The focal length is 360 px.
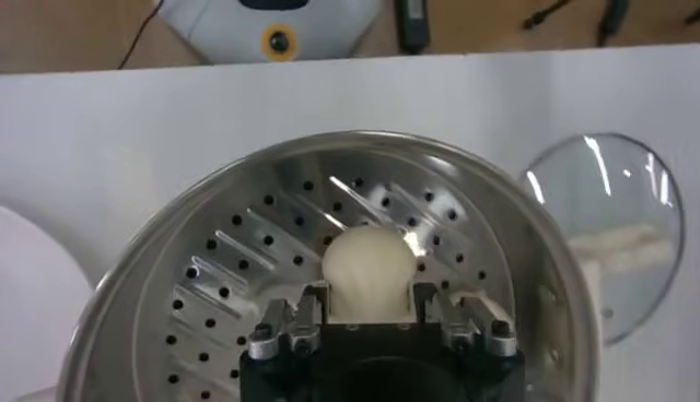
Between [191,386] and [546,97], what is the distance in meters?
0.479

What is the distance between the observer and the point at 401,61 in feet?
1.321

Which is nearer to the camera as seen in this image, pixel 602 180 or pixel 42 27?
pixel 602 180

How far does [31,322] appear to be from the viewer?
34.4 centimetres

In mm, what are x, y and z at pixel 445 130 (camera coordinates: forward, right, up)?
(421, 109, 90)

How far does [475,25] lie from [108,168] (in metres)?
1.212

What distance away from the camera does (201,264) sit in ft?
0.772

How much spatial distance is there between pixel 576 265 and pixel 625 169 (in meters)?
0.355

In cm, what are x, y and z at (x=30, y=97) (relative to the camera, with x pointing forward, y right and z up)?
(33.1, -30.0, 10.2)

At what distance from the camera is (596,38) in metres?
1.298

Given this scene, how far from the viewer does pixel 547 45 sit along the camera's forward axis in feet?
4.147

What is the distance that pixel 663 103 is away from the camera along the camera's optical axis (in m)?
0.480

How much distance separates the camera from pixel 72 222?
34.9cm

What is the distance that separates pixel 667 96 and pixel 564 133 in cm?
16.6

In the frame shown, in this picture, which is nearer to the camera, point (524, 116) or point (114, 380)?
point (114, 380)

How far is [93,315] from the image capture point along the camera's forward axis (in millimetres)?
169

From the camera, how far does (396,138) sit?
183 mm

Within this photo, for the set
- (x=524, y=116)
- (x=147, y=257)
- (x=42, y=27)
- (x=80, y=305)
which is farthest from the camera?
(x=42, y=27)

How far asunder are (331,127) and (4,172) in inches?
12.29

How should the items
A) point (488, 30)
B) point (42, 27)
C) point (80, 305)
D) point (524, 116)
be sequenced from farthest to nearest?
point (488, 30) → point (42, 27) → point (524, 116) → point (80, 305)

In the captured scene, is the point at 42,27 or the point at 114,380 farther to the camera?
the point at 42,27

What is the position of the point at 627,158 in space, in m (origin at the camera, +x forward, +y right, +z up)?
(0.473, 0.364, 0.065)

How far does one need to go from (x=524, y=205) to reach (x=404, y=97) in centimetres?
24.0
